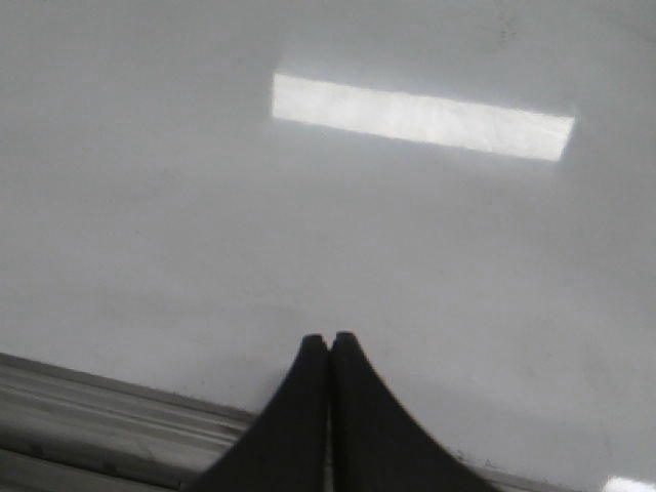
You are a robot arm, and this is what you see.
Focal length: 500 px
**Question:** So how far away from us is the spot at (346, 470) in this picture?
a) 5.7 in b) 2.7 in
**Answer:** b

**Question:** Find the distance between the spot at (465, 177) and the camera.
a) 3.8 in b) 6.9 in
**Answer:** b

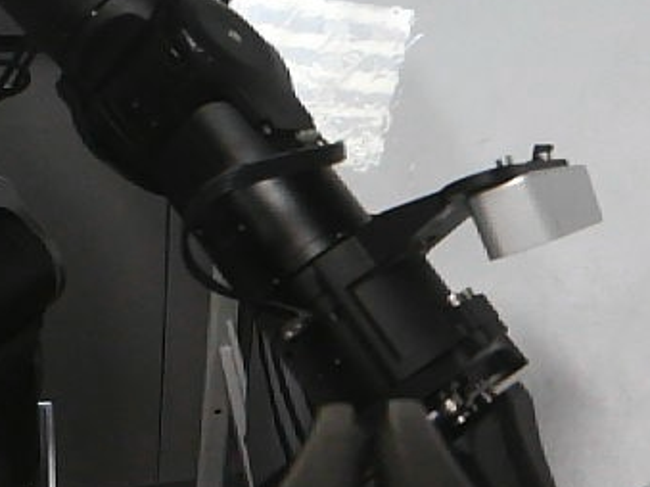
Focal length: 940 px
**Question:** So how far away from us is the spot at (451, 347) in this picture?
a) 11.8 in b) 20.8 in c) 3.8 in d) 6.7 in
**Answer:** a

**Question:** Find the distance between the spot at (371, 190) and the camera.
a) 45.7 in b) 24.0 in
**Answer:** b

